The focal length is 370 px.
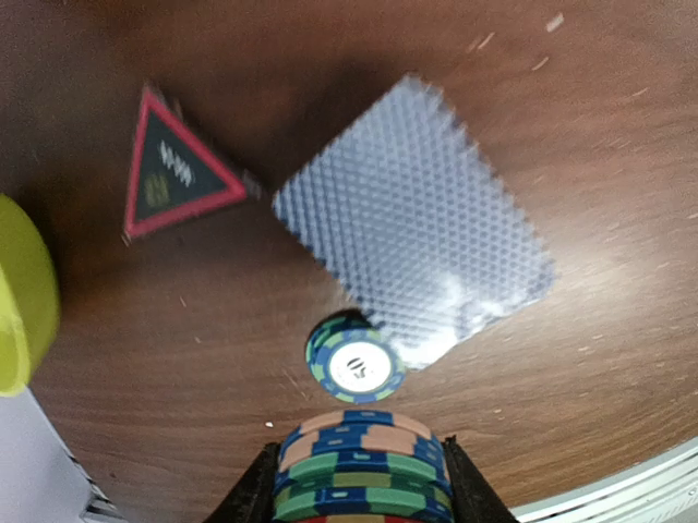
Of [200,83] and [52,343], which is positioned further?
[52,343]

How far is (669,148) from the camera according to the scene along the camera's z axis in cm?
12.7

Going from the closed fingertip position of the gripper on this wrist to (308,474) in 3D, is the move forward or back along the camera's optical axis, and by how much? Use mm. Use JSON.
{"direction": "back", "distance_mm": 25}

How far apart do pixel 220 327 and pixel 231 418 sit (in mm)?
58

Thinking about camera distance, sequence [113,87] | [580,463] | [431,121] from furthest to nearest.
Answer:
[580,463], [113,87], [431,121]

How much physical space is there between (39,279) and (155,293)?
0.061 metres

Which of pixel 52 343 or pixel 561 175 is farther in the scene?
pixel 52 343

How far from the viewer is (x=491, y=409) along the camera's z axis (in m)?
0.176

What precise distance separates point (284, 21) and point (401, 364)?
0.151 meters

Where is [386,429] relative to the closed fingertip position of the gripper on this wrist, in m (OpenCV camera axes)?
(0.005, -0.016, -0.015)

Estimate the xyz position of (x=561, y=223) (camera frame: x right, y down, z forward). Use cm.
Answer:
(8.8, -2.1, 14.2)

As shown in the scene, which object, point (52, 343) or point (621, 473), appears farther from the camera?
point (621, 473)

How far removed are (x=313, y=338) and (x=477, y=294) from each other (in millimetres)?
74

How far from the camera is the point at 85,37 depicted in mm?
114

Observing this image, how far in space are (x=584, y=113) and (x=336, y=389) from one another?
0.537 feet

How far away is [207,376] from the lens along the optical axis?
172 mm

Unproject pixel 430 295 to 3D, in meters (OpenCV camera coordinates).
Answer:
(0.024, 0.008, 0.123)

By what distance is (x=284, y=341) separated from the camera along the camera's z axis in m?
0.163

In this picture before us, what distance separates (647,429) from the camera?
0.618 feet

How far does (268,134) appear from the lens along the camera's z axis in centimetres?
13.3

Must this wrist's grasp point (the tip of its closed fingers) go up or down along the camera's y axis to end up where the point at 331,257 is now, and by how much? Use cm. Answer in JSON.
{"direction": "up", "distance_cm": 5.7}

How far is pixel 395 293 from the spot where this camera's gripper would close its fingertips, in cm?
5.5

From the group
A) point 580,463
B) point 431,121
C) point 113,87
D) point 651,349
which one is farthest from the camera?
point 580,463

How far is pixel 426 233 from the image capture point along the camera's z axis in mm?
115

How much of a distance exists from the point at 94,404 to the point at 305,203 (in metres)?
0.202

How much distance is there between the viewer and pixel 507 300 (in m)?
0.123

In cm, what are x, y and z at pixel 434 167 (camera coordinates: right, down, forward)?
(2.3, -3.2, 10.7)
